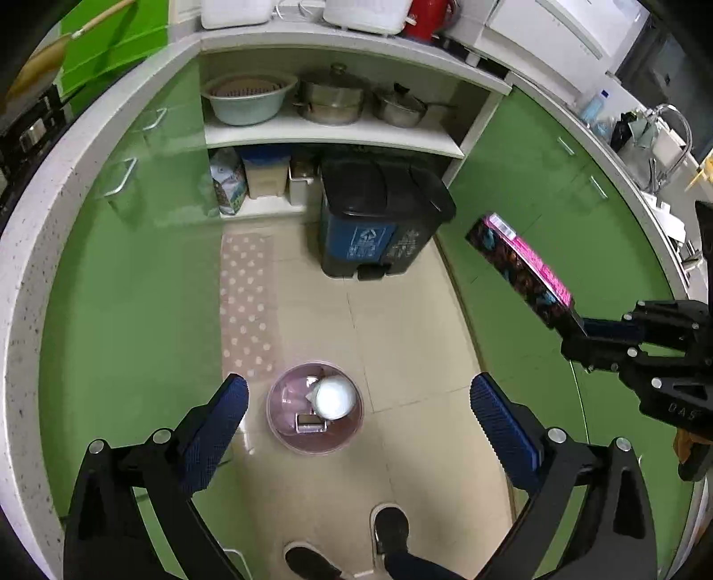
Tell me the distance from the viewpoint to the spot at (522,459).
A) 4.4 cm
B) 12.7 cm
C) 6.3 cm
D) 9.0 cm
C)
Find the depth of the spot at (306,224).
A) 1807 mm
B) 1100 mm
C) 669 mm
B)
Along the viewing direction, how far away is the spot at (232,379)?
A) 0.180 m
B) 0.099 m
B)
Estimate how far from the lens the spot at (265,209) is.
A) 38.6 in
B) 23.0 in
A)
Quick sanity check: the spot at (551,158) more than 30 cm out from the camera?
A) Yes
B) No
A)
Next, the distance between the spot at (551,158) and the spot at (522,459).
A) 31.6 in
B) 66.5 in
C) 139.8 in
A)
